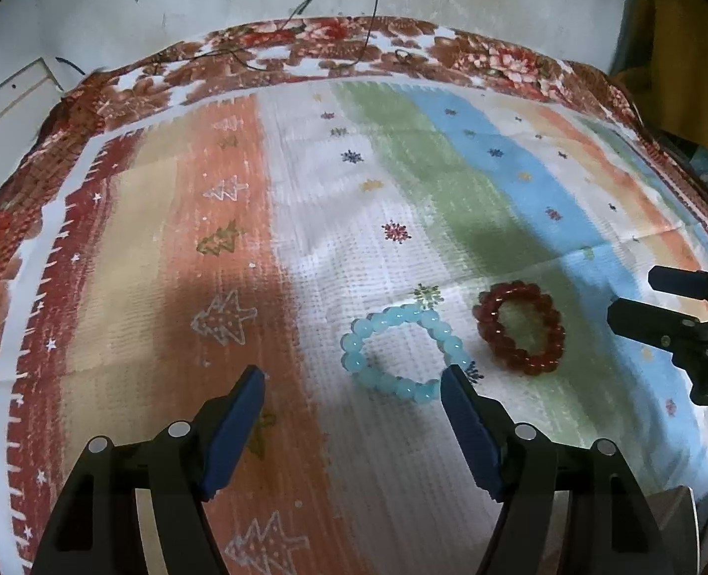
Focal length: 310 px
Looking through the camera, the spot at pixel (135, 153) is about 0.299 m away.
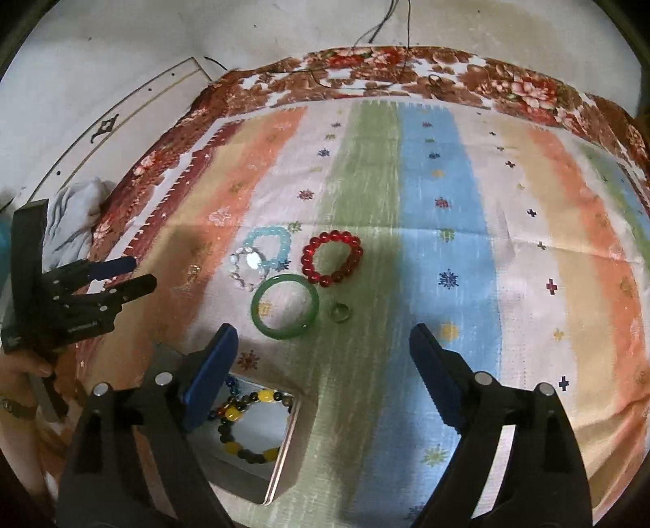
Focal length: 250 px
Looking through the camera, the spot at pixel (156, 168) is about 0.539 m away.
